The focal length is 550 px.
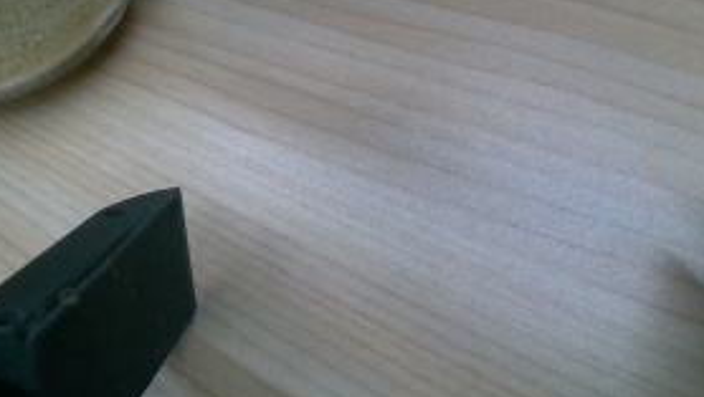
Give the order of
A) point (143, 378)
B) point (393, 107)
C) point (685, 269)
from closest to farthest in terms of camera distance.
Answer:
point (143, 378) < point (685, 269) < point (393, 107)

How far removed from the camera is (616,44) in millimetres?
145

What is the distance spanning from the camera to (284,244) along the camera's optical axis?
13.5cm

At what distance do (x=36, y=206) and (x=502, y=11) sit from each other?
0.136 m

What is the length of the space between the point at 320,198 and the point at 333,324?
0.100ft

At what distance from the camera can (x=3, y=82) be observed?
0.145 m

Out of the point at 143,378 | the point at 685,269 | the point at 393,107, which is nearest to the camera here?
the point at 143,378

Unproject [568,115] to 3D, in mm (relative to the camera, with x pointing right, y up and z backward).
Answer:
(57, 22, -139)

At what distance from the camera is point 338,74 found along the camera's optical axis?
0.153m

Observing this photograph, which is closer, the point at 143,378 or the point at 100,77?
the point at 143,378

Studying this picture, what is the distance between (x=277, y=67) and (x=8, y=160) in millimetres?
75

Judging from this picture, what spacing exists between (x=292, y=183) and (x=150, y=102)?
49 millimetres

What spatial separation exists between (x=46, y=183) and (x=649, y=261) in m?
0.151

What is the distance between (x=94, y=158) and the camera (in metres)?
0.149

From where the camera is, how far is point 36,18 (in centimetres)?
14.0

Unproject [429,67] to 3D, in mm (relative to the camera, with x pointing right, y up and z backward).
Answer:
(22, 37, -151)

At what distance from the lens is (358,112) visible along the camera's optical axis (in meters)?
0.147

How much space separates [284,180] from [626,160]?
0.283 feet

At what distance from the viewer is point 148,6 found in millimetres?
170

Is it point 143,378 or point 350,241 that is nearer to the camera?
point 143,378

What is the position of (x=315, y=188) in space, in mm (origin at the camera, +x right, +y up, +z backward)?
(-9, 3, -138)

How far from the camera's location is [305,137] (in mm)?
146

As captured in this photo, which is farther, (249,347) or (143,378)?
(249,347)
